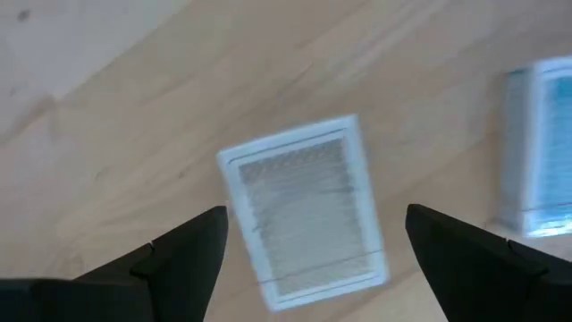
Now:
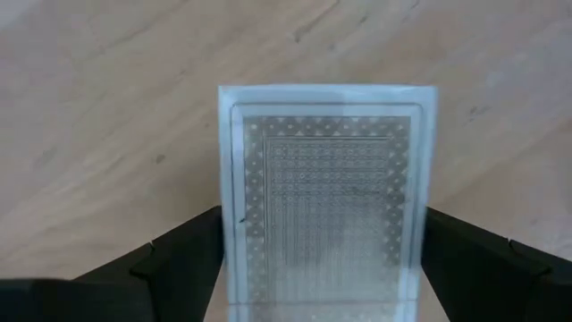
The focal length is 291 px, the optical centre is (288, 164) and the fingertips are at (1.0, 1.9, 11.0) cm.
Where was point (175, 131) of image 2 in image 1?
[194, 156]
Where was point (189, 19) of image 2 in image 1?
[207, 80]
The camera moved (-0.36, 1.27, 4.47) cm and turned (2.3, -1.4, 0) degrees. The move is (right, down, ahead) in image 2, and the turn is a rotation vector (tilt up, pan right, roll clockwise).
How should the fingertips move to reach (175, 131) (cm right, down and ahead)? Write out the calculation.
Match in image 1: (194, 156)
Lens distortion: small
Corrected for the turn = (194, 156) rotated by (-2.3, 1.4, 0) degrees = (202, 168)
Shift in y = 168 − 131 = 37 px
Pixels from centre = 168 − 164 = 4 px
Depth = (focal length × move down − pixels from centre × move ahead) ÷ shift = (291 × 1.27 − 4 × 4.47) ÷ 37 = (369.57 − 17.88) ÷ 37 = 351.69 ÷ 37 = 9.5 cm
Right of the camera = (x − centre x) × depth ÷ focal length = (175 − 288) × 9.5 ÷ 291 = -3.7 cm
Down from the camera = (y − centre y) × depth ÷ focal length = (131 − 164) × 9.5 ÷ 291 = -1.1 cm
Offset = (right, down, depth) − fingertips = (-3.7, -1.1, 9.5) − (1.0, 1.9, 11.0) = (-4.7, -3.0, -1.5) cm
Would closing now pinch that exact spot? no
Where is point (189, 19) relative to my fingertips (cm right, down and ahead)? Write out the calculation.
Match in image 1: (207, 80)
Lens distortion: small
Corrected for the turn = (207, 80) rotated by (-2.3, 1.4, 0) degrees = (215, 93)
Shift in y = 93 − 19 = 74 px
Pixels from centre = 93 − 164 = -71 px
Depth = (focal length × move down − pixels from centre × move ahead) ÷ shift = (291 × 1.27 − (-71) × 4.47) ÷ 74 = (369.57 − (-317.37)) ÷ 74 = 686.94 ÷ 74 = 9.3 cm
Right of the camera = (x − centre x) × depth ÷ focal length = (189 − 288) × 9.3 ÷ 291 = -3.2 cm
Down from the camera = (y − centre y) × depth ÷ focal length = (19 − 164) × 9.3 ÷ 291 = -4.6 cm
Offset = (right, down, depth) − fingertips = (-3.2, -4.6, 9.3) − (1.0, 1.9, 11.0) = (-4.2, -6.5, -1.7) cm
Would closing now pinch that exact spot? no
